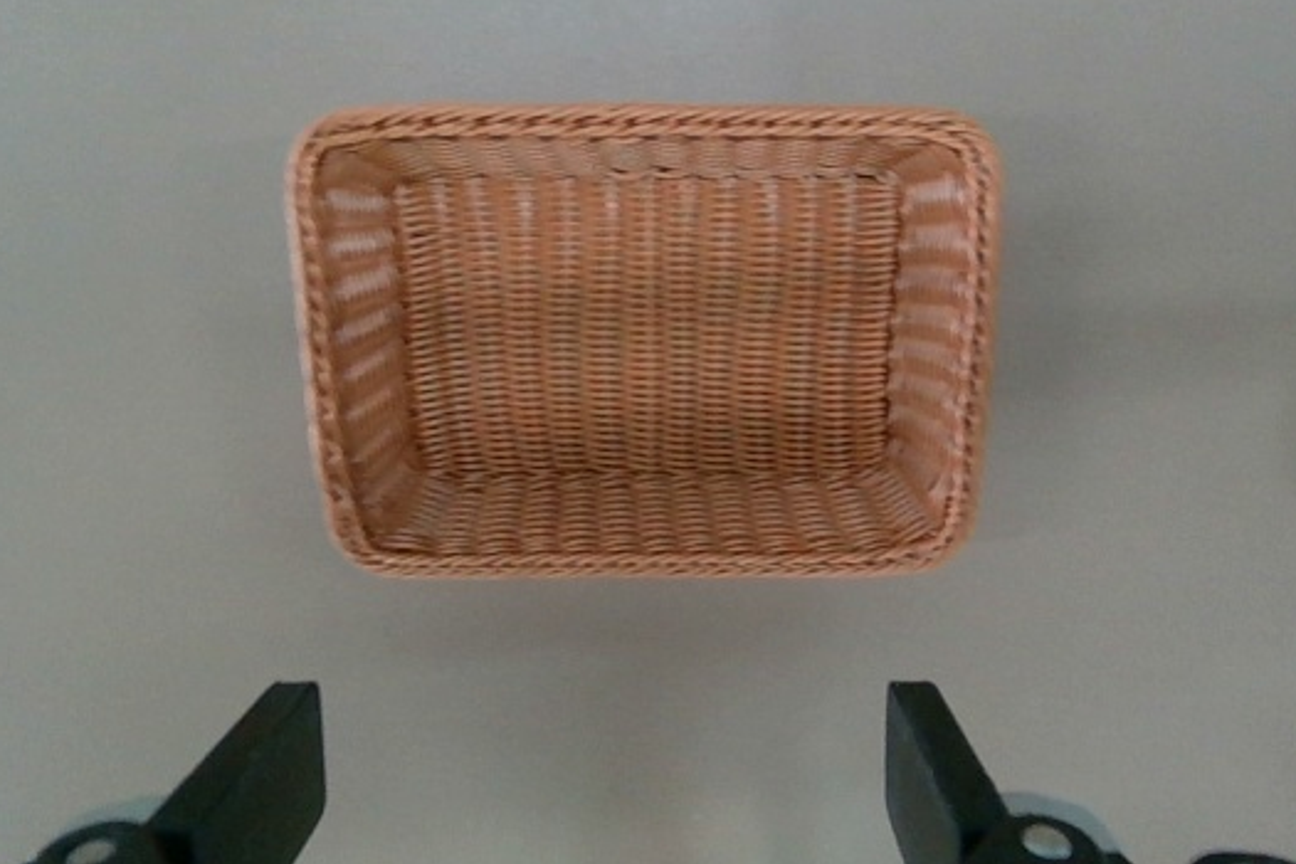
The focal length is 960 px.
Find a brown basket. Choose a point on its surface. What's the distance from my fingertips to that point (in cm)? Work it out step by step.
Where the fingertips would meet: at (606, 703), depth ~ 16.4 cm
Brown basket: at (618, 341), depth ~ 53.2 cm
Forward = object depth - fingertip depth = 53.2 - 16.4 = 36.8 cm
Right of the fingertips ~ -1.7 cm
Down from the fingertips ~ -6.2 cm
Total distance = sqrt(forward**2 + right**2 + down**2) = sqrt(36.8**2 + (-1.7)**2 + (-6.2)**2) = 37.4 cm
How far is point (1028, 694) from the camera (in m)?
0.59
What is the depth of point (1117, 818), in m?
0.62
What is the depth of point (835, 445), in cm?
55.0
